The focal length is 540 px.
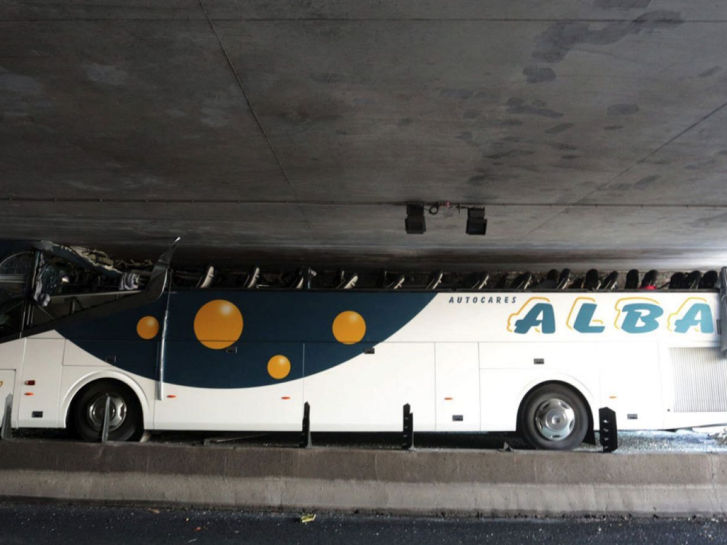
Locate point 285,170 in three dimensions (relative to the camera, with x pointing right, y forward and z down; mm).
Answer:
(-897, 6387, -1181)

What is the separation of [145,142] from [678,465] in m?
6.66

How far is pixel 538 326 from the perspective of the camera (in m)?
8.57

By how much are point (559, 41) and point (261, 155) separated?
3.38 metres

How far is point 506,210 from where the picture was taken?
7.89 m

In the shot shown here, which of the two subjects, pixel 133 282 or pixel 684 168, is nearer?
pixel 684 168

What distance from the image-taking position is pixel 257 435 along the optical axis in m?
10.3

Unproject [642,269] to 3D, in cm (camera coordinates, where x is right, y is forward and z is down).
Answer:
(733, 1380, -7)

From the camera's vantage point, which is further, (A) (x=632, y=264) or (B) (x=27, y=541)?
(A) (x=632, y=264)

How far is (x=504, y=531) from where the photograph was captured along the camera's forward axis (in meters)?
5.52

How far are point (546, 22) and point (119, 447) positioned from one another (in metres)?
6.49

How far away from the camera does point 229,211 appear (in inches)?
323

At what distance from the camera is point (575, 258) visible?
11870 mm

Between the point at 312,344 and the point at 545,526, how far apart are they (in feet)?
14.7

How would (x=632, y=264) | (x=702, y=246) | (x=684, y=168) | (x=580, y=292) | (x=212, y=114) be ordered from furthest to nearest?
(x=632, y=264), (x=702, y=246), (x=580, y=292), (x=684, y=168), (x=212, y=114)

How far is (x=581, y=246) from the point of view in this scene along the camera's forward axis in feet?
34.2

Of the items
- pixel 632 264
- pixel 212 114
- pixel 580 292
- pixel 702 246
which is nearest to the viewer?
pixel 212 114

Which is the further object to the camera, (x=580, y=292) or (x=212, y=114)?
(x=580, y=292)

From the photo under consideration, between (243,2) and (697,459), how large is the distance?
6.26 meters

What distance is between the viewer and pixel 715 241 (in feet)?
32.2

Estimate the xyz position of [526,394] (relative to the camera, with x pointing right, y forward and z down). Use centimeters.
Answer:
(264, 863, 197)

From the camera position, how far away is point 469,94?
4.42 metres

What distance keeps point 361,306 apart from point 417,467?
3.28 meters
